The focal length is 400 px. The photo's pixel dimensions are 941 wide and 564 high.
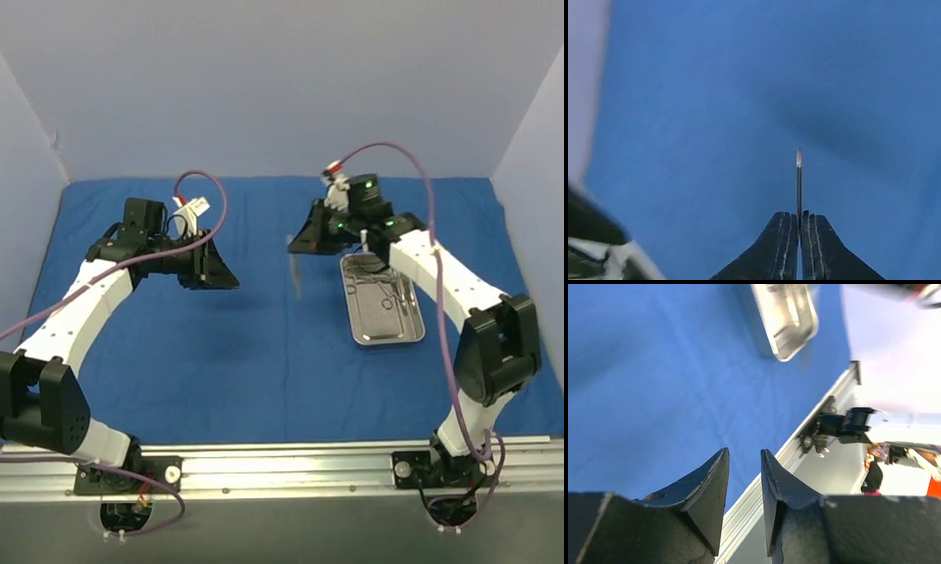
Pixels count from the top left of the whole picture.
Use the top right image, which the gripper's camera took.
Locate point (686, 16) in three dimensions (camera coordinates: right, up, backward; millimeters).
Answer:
(-85, 157, -532)

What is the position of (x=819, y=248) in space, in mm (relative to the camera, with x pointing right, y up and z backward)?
(17, -27, -98)

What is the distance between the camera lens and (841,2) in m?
0.36

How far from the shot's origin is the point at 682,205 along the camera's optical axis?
0.55 metres

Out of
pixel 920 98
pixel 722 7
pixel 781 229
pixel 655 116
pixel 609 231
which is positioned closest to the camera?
pixel 781 229

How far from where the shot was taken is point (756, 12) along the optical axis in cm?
43.8

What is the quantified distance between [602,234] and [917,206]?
230 mm

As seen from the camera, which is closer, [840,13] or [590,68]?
[840,13]

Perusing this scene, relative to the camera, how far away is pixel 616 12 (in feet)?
2.21

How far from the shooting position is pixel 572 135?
74.9 centimetres

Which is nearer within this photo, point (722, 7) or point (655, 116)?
point (722, 7)

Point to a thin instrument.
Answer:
(798, 182)

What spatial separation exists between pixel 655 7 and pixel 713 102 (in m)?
0.19

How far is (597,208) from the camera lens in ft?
0.84

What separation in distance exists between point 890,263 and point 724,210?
0.22m

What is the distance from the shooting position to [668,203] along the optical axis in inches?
22.70

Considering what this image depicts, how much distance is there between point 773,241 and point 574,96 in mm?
701

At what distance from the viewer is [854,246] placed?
0.35 meters
